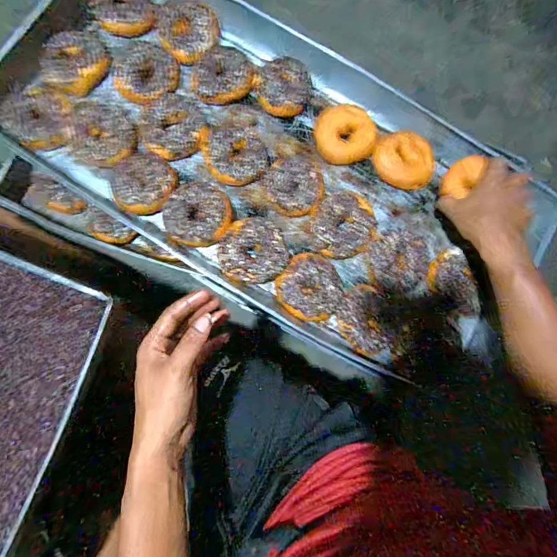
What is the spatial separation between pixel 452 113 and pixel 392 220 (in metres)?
0.67

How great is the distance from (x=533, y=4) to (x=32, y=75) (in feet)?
3.26

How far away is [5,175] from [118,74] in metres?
0.23

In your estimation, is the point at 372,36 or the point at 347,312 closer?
the point at 347,312

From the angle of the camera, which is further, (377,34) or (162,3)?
(377,34)

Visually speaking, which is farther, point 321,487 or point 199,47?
point 199,47

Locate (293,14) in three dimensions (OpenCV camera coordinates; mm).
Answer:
(45, -820, 1126)

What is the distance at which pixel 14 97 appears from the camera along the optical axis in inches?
20.77

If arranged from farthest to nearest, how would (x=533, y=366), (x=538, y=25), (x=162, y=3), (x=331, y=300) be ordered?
(x=538, y=25), (x=162, y=3), (x=331, y=300), (x=533, y=366)

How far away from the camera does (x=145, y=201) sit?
0.53 metres

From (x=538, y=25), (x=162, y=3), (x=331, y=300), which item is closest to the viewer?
(x=331, y=300)

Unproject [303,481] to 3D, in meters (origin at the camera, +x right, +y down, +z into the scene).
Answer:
(0.028, 0.234, 0.443)

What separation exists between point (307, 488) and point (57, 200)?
1.805 ft

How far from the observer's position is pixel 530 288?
0.43 m

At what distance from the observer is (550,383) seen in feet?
1.32

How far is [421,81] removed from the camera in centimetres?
107.2

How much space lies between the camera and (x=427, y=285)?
0.59 metres

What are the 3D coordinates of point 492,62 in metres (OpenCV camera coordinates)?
(0.531, -0.538, 0.924)

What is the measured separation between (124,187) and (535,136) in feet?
3.03

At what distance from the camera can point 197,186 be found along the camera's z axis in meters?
0.55

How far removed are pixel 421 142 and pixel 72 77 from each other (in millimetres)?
560

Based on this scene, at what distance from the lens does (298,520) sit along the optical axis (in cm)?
42.2

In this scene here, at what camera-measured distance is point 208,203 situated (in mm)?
544
